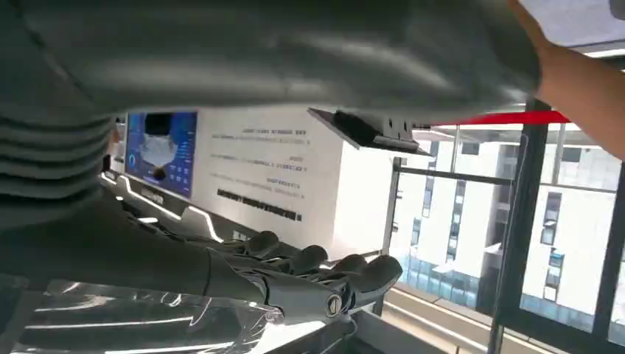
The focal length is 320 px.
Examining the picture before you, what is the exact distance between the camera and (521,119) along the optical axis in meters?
1.25
